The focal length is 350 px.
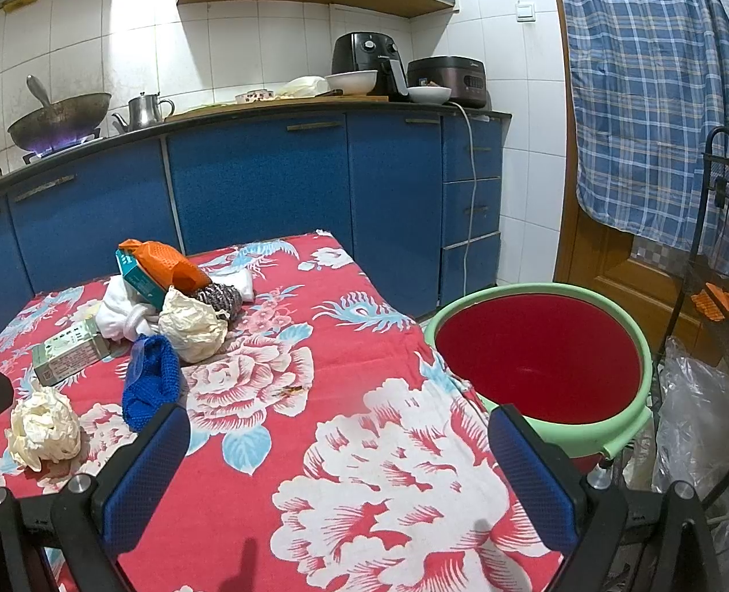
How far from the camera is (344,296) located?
0.364m

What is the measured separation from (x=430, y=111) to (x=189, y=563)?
118.2 cm

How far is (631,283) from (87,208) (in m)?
1.647

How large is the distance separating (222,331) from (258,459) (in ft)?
0.434

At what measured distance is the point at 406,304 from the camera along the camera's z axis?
124.8cm

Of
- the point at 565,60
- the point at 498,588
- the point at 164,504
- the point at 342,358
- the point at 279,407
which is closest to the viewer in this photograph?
the point at 498,588

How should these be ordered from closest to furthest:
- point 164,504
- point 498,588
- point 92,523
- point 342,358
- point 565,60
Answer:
point 92,523
point 498,588
point 164,504
point 342,358
point 565,60

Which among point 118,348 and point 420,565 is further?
point 118,348

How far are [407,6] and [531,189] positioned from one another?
995 mm

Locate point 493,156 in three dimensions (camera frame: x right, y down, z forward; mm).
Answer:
(522, -560, 1275)

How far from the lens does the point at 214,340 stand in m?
0.261

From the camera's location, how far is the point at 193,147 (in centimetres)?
65.7

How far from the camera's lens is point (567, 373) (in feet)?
1.339

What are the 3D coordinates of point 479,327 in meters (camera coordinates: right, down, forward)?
(0.145, 0.039, 0.425)

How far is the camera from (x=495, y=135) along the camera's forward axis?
1.243 meters

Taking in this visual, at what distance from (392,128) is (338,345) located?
33.88 inches

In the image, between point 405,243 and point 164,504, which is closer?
point 164,504

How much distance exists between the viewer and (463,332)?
413mm

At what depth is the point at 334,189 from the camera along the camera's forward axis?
0.912 meters

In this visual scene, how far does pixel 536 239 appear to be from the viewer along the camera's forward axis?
134.1 centimetres

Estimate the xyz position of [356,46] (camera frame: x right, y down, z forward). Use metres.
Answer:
(-0.013, -0.848, 0.979)

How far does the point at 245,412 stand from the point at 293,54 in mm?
1407

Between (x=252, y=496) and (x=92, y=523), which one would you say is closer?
(x=92, y=523)
